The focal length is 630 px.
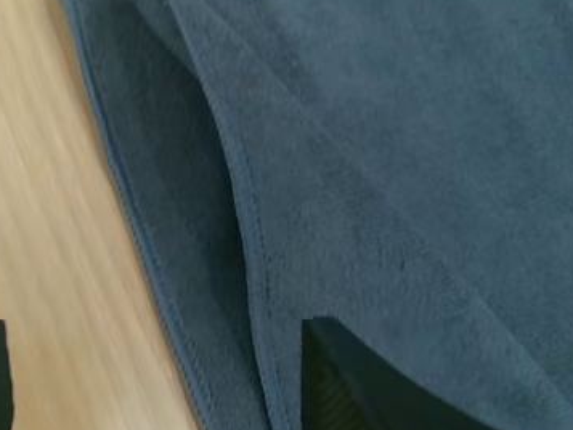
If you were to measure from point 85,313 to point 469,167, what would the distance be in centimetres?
18.1

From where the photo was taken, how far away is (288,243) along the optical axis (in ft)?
0.744

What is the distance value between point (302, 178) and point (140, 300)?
7.8 cm

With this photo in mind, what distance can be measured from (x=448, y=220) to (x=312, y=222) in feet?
0.224

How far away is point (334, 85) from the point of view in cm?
26.2

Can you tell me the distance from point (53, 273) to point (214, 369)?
0.193 ft

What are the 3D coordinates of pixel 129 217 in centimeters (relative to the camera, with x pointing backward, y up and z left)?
(-20.0, -0.1, 5.2)

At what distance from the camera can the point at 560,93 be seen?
0.341m

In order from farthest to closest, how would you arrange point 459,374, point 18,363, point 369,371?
point 459,374, point 18,363, point 369,371

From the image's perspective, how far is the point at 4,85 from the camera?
0.648 ft

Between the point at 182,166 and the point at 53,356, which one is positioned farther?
the point at 182,166

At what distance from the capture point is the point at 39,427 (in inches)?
6.86

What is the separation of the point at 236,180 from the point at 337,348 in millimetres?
125

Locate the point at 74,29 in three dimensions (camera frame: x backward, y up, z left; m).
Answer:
(-0.208, 0.065, 0.074)

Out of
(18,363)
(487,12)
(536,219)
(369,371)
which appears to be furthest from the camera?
(487,12)

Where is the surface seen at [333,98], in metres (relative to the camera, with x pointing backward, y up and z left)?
(-0.260, 0.048, -0.019)

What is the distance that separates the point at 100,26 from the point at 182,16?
0.034 meters

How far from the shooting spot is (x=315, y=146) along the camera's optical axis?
0.247m

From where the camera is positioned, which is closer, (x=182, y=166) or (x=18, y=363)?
(x=18, y=363)

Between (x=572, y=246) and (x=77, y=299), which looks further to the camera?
(x=572, y=246)

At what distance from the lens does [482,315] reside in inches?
10.29

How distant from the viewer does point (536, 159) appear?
1.028 feet

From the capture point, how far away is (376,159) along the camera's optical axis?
26.2 cm
